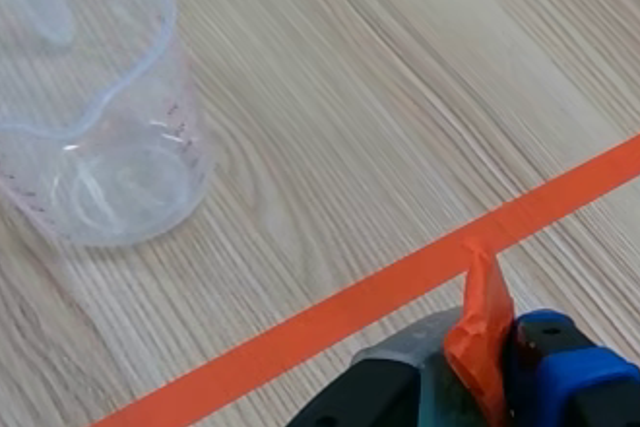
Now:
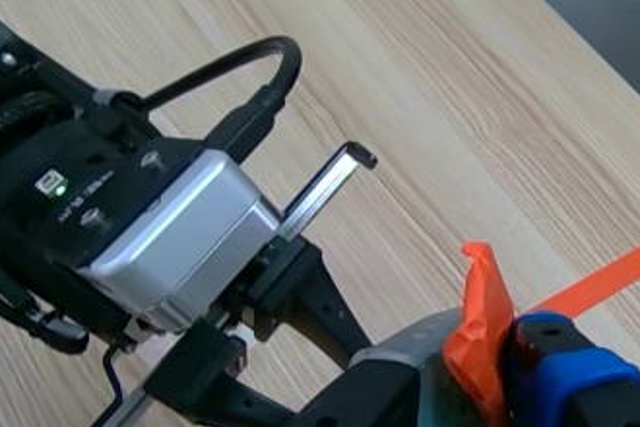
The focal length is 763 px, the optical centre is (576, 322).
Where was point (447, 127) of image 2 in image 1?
out of view
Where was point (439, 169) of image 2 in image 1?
[440, 7]
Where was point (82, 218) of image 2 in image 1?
out of view
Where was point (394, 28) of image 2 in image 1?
out of view
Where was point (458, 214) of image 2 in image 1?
[465, 60]
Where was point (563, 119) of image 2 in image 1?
out of view
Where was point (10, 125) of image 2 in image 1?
out of view
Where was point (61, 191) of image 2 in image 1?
out of view
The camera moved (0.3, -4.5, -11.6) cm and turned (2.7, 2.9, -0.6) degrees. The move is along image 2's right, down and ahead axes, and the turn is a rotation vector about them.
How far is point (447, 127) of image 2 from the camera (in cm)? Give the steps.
Match in image 1: out of view, so can't triangulate
Depth by eye ~ 54.5 cm
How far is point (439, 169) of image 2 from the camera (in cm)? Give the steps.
Match in image 1: (440, 7)
Lens distortion: small
With the camera's turn undone = (440, 7) rotated by (-2.7, -2.9, 0.6) degrees = (406, 44)
Disparity in y = 44 - 169 = -125 px
Pixels from centre = 44 - 322 = -278 px
Depth = (focal length * move down - pixels from centre * move ahead) / disparity = (763 * (-4.5) - (-278) * (-11.6)) / (-125) = (-3433.5 - 3224.8) / (-125) = -6658.3 / (-125) = 53.3 cm
